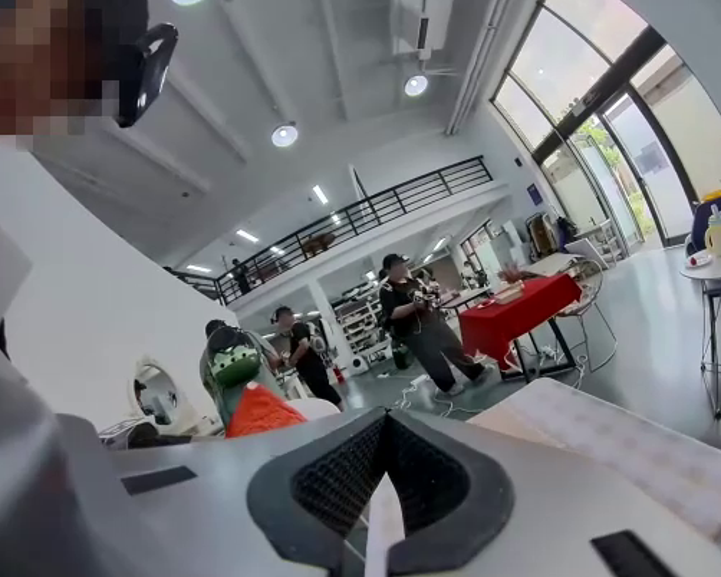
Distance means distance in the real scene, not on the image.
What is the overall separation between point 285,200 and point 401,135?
3.903 metres

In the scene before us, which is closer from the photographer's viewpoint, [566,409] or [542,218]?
[566,409]

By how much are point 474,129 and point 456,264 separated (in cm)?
444.7

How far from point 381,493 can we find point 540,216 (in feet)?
15.993

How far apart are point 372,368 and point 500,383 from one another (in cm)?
333.8

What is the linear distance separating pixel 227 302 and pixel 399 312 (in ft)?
17.462

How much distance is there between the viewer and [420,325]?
1.987 meters

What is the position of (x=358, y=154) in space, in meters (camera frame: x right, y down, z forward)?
(-0.118, -3.469, 5.205)

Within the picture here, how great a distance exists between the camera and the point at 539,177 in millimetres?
3255

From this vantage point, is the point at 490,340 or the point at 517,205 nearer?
the point at 490,340

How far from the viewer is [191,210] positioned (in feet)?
18.323

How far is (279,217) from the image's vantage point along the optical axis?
7240 millimetres

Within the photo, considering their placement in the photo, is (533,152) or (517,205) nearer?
(533,152)

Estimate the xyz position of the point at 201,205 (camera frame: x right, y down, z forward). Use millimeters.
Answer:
(-4661, -2427, 5585)

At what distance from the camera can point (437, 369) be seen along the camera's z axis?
6.345 ft

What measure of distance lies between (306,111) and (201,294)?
460.3cm

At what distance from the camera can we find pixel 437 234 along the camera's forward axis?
5.947 metres

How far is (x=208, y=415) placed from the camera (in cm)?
184.5

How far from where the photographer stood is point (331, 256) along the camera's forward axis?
4.774 meters

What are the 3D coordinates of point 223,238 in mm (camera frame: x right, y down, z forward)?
(-4709, -1717, 6921)

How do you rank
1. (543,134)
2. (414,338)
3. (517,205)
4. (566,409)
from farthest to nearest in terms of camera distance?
(517,205) → (543,134) → (414,338) → (566,409)

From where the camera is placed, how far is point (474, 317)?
146.0cm

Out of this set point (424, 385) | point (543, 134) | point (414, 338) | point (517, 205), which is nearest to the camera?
point (414, 338)
